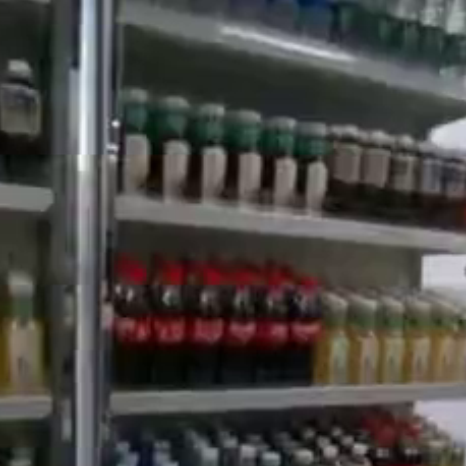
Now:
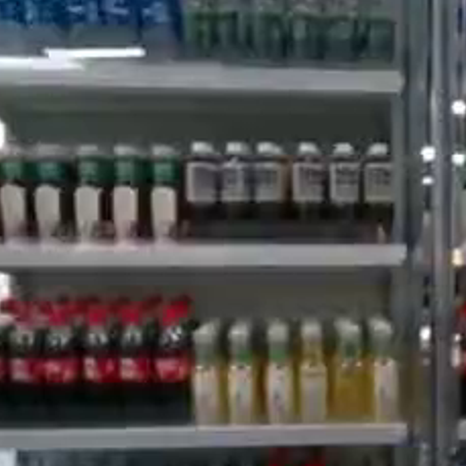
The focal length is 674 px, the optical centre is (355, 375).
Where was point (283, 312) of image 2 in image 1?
out of view
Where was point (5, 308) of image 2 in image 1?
out of view
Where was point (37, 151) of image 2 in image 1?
out of view
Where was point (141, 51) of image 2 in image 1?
out of view
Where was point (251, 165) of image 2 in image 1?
out of view
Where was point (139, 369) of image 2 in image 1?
out of view
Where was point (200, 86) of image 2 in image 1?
out of view
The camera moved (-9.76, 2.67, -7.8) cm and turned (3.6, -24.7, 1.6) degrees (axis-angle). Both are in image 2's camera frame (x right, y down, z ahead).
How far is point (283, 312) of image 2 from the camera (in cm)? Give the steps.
In image 1: out of view, so can't triangulate
Depth by eye ≈ 162.0 cm
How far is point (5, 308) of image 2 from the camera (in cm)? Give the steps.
In image 1: out of view, so can't triangulate
Depth by eye ≈ 138.1 cm
